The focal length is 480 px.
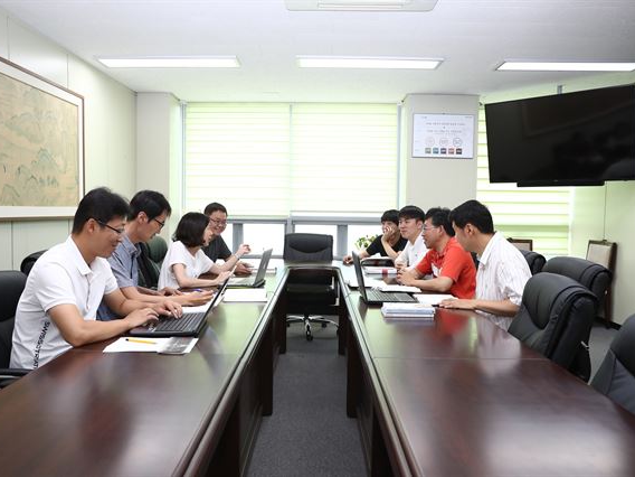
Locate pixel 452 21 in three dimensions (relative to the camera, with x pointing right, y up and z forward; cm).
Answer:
(95, 152, 338)

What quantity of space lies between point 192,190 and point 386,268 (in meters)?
3.08

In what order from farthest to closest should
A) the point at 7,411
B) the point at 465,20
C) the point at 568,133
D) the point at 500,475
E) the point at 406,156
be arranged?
the point at 406,156, the point at 568,133, the point at 465,20, the point at 7,411, the point at 500,475

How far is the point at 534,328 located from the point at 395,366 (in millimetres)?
745

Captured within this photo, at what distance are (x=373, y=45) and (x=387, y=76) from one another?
956 millimetres

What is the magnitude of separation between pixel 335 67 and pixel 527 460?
13.5ft

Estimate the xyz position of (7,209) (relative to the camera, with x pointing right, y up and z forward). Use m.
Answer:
(-2.19, 0.20, 3.33)

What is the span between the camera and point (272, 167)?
6.09 meters

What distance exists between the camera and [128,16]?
334 cm

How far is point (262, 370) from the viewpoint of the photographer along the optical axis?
2.85 metres

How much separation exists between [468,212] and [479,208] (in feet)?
0.19

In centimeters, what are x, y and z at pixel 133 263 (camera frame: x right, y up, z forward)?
(-108, -15, 277)

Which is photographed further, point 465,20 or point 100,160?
point 100,160

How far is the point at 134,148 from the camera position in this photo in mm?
5635

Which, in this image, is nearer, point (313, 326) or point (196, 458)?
point (196, 458)

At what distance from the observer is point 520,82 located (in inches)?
198

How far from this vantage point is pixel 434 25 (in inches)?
135

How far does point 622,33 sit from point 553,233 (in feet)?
9.96

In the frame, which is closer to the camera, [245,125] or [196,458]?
[196,458]

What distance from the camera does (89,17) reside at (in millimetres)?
3363

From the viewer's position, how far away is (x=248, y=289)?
2956mm

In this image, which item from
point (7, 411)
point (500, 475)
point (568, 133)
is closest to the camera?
point (500, 475)

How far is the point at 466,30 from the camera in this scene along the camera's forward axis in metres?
3.55
